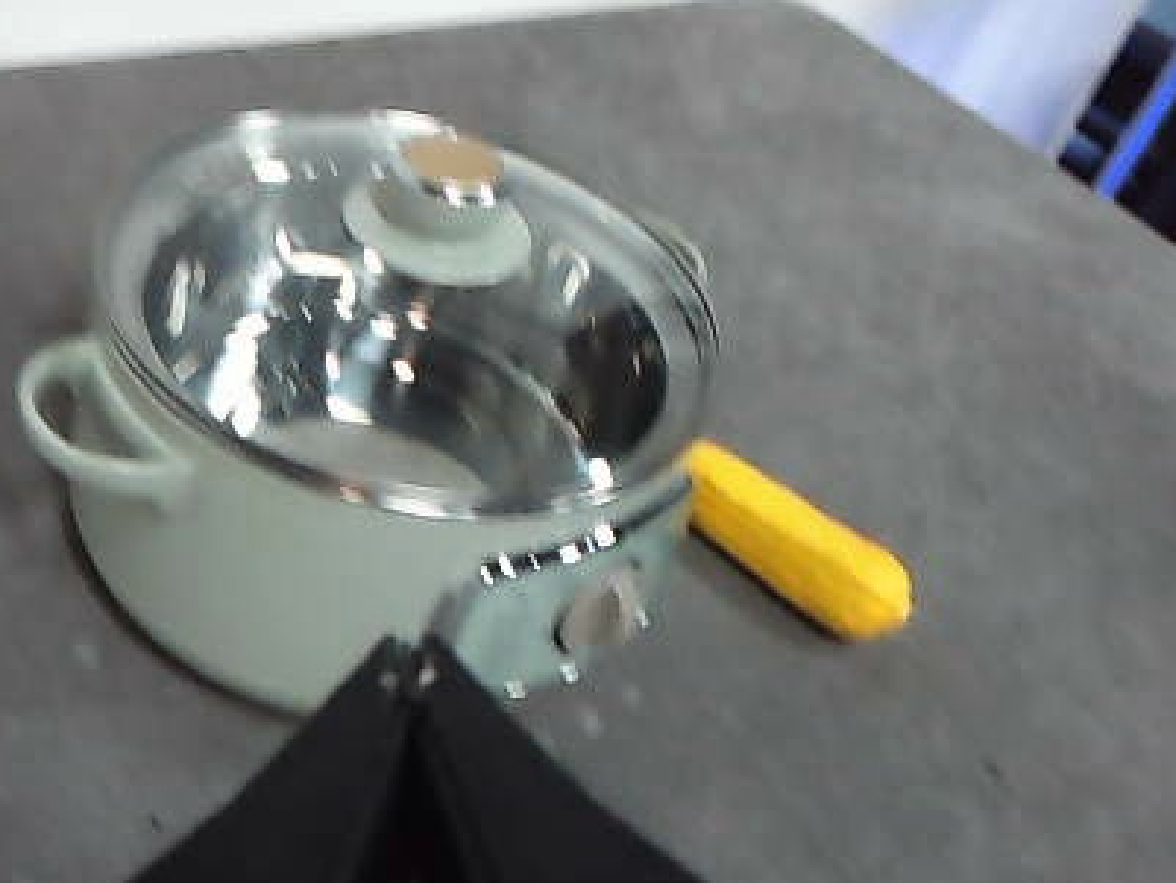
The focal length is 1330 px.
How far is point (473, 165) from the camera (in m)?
0.467
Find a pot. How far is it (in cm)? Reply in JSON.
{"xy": [391, 374], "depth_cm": 62.1}
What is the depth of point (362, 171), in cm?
57.3
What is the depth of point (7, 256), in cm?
69.1
